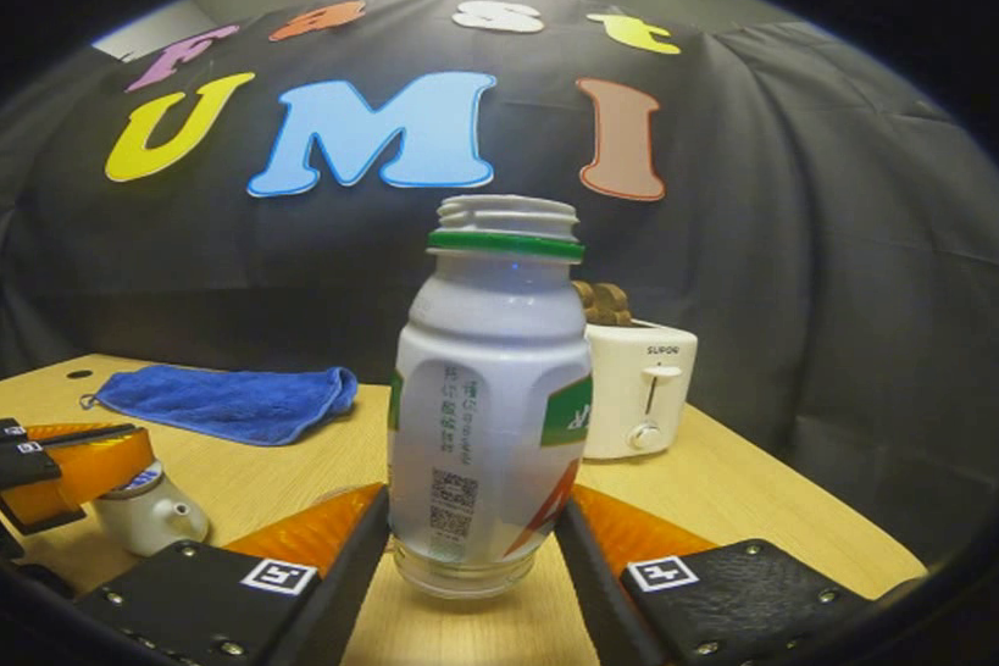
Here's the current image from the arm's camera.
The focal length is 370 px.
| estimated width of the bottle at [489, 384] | 5.5 cm |
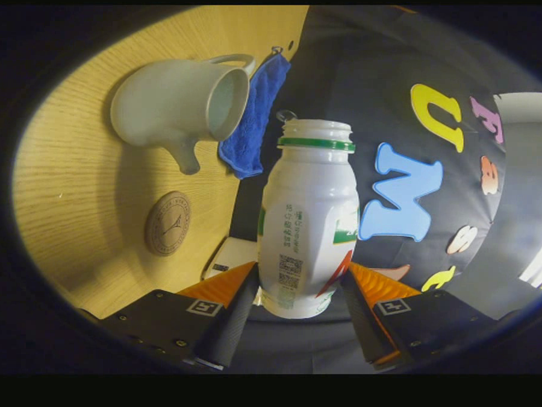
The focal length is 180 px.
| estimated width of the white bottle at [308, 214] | 5.6 cm |
